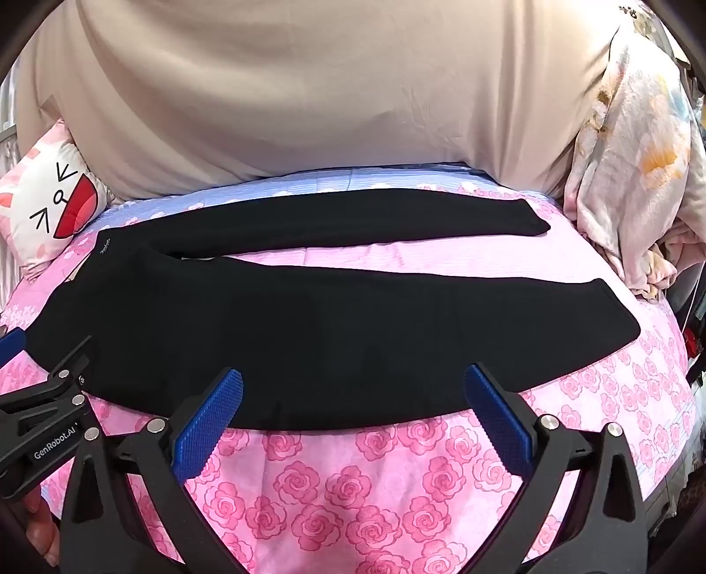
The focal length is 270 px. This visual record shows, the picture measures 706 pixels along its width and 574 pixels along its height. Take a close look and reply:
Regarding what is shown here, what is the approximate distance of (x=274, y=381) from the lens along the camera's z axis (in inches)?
7.81

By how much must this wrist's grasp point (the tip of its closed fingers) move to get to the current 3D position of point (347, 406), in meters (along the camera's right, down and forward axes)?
(-0.003, 0.049, 0.056)

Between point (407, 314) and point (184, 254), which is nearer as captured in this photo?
point (407, 314)

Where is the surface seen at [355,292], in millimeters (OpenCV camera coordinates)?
(5, 4, 273)

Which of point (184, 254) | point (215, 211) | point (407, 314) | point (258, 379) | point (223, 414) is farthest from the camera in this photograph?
point (215, 211)

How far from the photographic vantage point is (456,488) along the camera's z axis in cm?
13.7

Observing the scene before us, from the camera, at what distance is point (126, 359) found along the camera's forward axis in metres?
0.199

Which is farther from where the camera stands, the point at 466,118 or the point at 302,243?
the point at 466,118

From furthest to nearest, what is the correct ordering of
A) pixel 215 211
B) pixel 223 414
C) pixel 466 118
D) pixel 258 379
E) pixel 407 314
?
1. pixel 466 118
2. pixel 215 211
3. pixel 407 314
4. pixel 258 379
5. pixel 223 414

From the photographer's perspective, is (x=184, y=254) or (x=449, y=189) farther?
(x=449, y=189)

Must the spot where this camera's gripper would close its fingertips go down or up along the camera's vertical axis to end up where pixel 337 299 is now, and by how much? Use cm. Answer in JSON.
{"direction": "up", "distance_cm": 2.6}

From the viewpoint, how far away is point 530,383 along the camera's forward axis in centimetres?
19.2

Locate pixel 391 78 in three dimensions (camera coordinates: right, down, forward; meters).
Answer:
(0.068, -0.350, 0.353)

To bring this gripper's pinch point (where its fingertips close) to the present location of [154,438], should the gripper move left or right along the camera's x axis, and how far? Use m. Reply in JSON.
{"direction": "left", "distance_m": 0.060}

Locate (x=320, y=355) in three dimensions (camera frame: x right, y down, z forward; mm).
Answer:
(-25, 55, 218)

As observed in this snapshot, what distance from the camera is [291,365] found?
0.210m

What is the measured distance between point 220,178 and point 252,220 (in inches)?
11.05

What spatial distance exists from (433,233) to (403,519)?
337 mm

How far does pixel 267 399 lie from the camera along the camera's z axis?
0.611ft

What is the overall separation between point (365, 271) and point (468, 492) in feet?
0.773

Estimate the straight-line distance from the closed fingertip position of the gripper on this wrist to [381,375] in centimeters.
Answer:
8.5

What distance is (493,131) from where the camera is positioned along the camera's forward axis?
1.414ft

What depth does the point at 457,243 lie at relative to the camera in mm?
357

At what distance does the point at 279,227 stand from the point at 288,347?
0.589ft

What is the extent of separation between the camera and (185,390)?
0.185m

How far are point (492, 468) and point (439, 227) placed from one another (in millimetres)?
311

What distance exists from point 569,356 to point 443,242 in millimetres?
226
